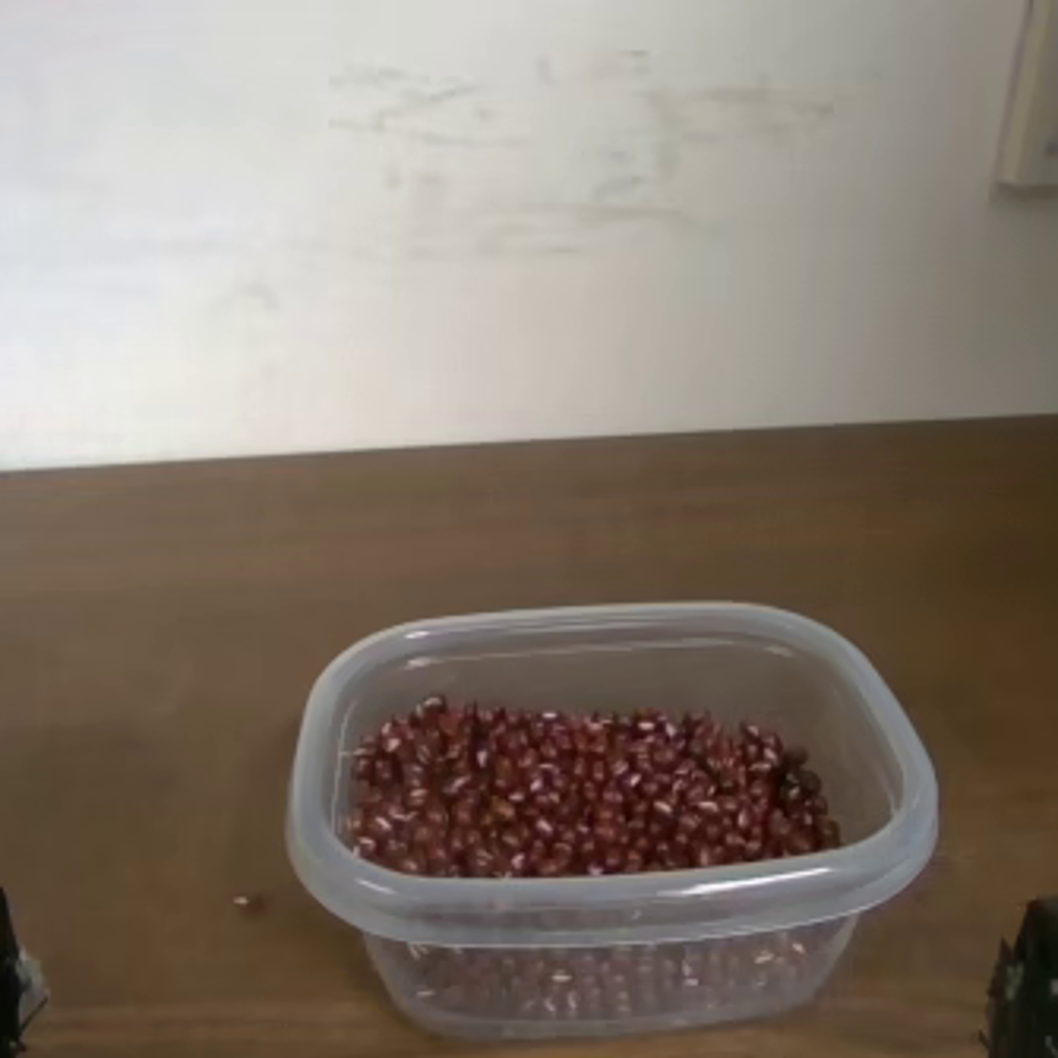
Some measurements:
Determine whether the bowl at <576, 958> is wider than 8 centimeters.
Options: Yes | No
Yes
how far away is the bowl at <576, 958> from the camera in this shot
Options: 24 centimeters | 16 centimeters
24 centimeters
